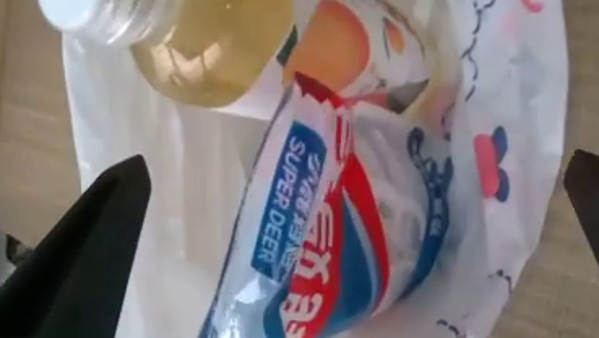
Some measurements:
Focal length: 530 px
| sensor-to-point (505, 264) distance | 20.4 cm |
| true distance point (547, 56) to point (398, 182) | 7.8 cm |
| measured distance point (172, 47) to point (255, 104) | 3.7 cm |
| point (440, 229) distance from viewpoint | 25.1 cm |
